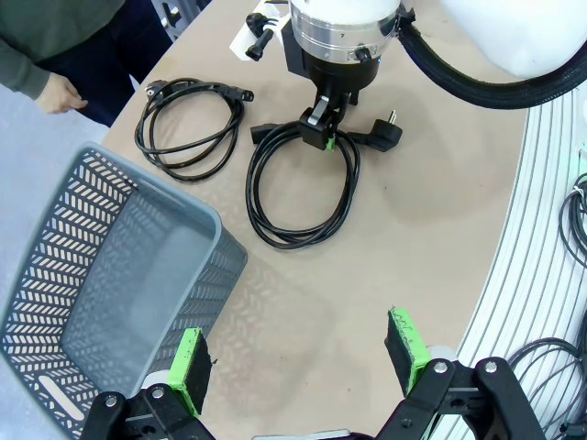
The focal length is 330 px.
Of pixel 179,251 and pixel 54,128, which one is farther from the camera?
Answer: Pixel 54,128.
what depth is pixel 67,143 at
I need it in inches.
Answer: Around 61.1 in.
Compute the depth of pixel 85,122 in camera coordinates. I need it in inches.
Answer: Around 61.1 in.
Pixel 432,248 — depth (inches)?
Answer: Around 14.6 in.
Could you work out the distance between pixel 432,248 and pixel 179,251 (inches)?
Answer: Around 12.3 in.
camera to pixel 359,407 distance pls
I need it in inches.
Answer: Around 13.3 in.
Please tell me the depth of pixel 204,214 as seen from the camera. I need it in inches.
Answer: Around 11.5 in.
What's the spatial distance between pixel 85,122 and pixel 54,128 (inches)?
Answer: Around 11.4 in.
